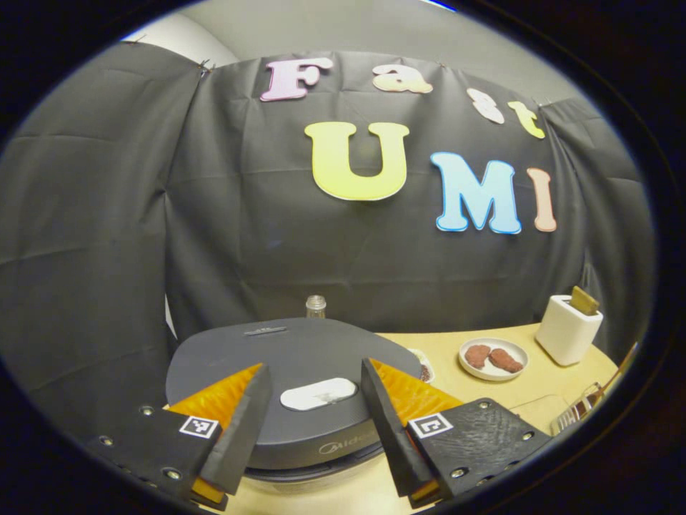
1. Depth to the spot at x=401, y=129, please.
[A] 17.1 centimeters [B] 64.8 centimeters [C] 26.7 centimeters [D] 41.6 centimeters
B
2. what's the real distance the spot at x=467, y=248 to the spot at x=246, y=175
[A] 37.4 centimeters [B] 116.1 centimeters [C] 79.6 centimeters [D] 54.6 centimeters
C
3. depth of the spot at x=299, y=114
[A] 30.9 centimeters [B] 65.7 centimeters [C] 14.6 centimeters
B
